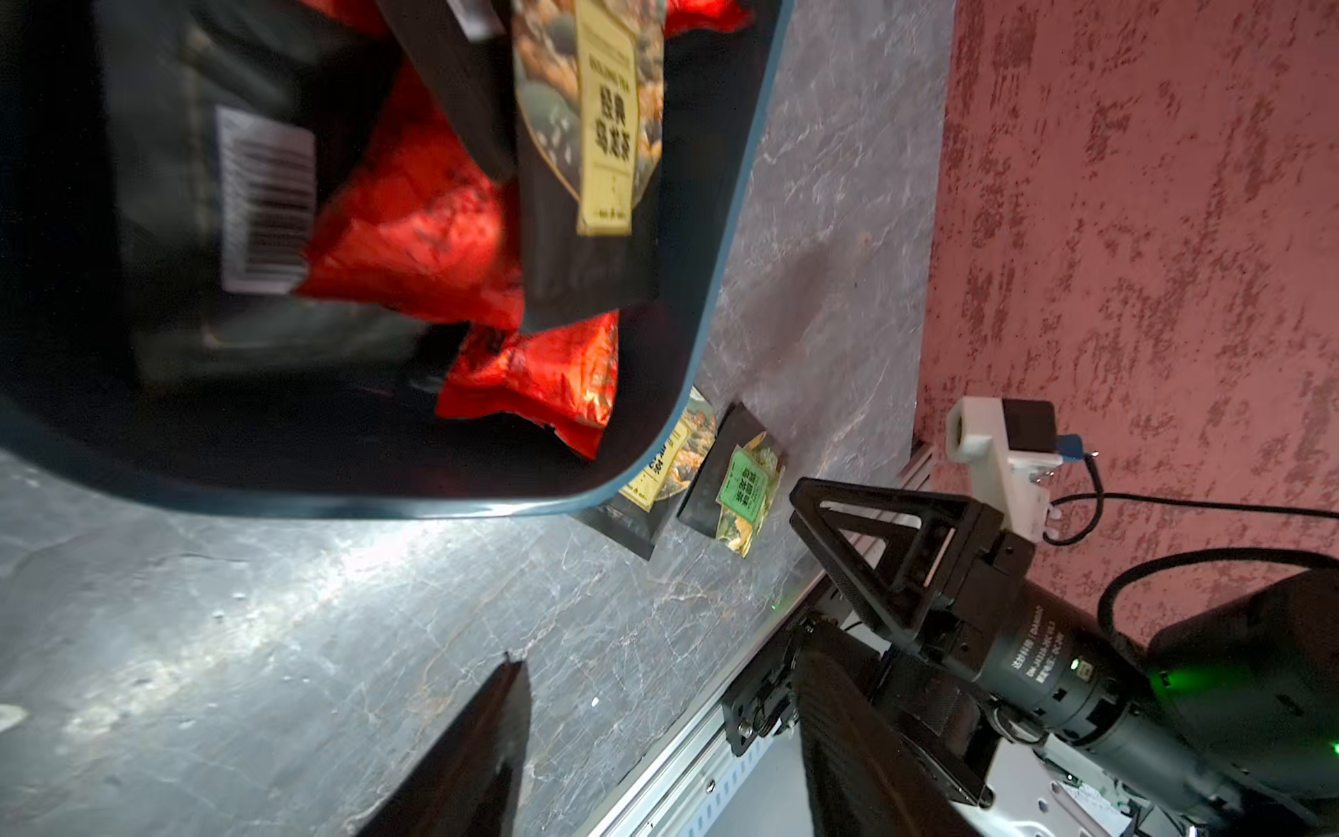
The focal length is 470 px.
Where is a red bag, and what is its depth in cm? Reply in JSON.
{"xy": [546, 376], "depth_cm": 15.1}
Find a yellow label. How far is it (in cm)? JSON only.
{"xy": [607, 42], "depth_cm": 11.9}
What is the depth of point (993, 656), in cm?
21.1
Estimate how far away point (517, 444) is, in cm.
15.8
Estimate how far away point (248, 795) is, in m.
0.160
